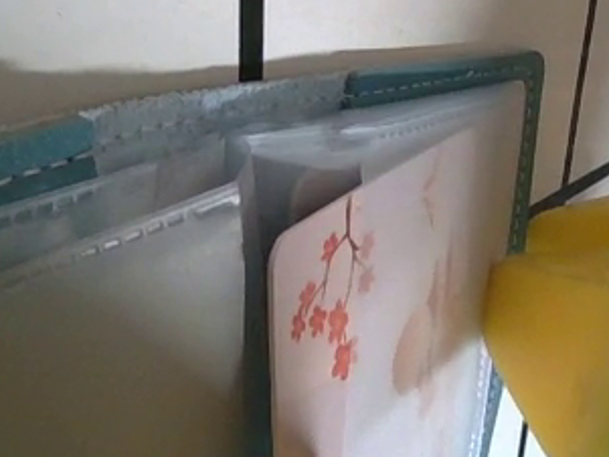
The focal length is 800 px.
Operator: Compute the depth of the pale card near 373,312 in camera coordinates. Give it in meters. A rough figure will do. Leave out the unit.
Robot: 0.10
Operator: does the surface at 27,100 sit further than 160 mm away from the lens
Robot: nope
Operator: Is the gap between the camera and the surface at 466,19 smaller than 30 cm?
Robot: yep
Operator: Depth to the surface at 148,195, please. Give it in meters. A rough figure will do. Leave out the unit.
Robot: 0.08
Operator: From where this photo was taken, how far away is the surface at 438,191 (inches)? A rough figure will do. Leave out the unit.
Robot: 5
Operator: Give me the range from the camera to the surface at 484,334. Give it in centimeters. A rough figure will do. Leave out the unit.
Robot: 14
